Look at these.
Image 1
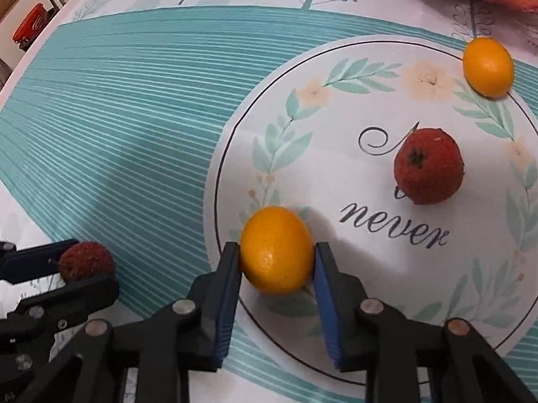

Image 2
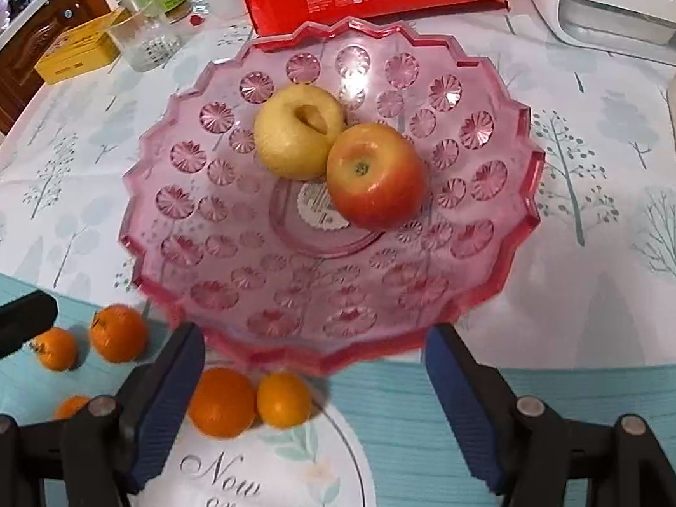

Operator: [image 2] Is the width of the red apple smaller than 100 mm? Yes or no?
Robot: yes
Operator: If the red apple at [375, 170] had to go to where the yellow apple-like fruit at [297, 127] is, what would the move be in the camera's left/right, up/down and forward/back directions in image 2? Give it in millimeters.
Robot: left: 49 mm, up: 33 mm, forward: 24 mm
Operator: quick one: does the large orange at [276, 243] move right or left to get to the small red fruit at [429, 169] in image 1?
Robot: right
